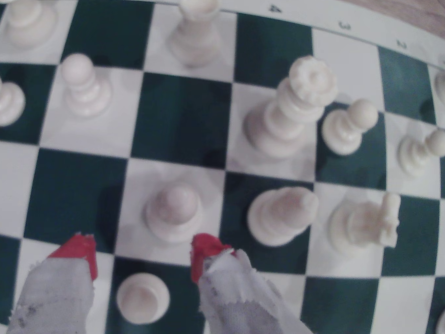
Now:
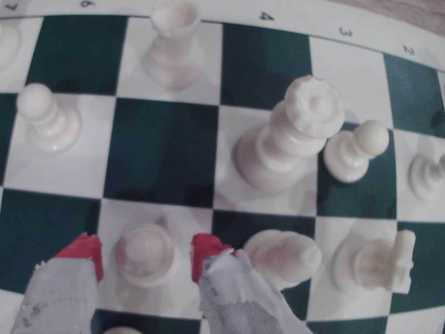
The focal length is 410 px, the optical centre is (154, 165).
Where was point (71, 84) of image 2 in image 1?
[103, 59]
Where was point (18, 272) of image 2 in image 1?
[50, 223]
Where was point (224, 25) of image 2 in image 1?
[238, 14]
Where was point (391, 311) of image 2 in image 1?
[383, 273]
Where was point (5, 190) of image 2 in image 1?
[40, 149]
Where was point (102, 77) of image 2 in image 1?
[130, 54]
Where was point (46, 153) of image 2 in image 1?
[80, 117]
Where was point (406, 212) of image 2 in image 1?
[395, 185]
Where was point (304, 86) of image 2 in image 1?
[305, 64]
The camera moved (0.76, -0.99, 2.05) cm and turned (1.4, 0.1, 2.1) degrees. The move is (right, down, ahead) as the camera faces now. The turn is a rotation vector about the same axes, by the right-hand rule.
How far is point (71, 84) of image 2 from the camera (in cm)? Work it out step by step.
Same point in image 1: (103, 59)
Lens distortion: small
Without the rotation = (103, 59) rotated by (-1.4, -0.1, -2.1) degrees = (99, 72)
Shift in x = 99 - 71 = 28 px
Pixels from centre = 99 - 154 = -55 px
Depth = (focal length × move right - pixels from centre × move ahead) / shift = (410 × 0.76 - (-55) × 2.05) / 28 = (311.6 - (-112.75)) / 28 = 424.35 / 28 = 15.2 cm
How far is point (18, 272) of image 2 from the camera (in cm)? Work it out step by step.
Same point in image 1: (50, 223)
Lens distortion: too large to triangulate
Estimated depth ≈ 13.0 cm
